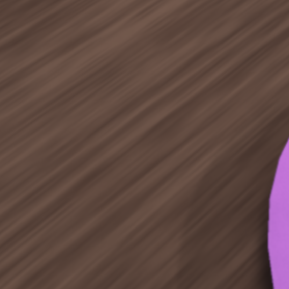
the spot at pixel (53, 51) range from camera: 25 centimeters.
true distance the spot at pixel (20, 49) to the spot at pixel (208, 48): 10 centimeters.
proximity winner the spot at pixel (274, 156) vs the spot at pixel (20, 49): The spot at pixel (274, 156).
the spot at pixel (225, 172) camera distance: 21 centimeters.
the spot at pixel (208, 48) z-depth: 25 centimeters.
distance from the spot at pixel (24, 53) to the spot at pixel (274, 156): 13 centimeters.
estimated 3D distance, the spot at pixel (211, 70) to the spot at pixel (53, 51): 8 centimeters.
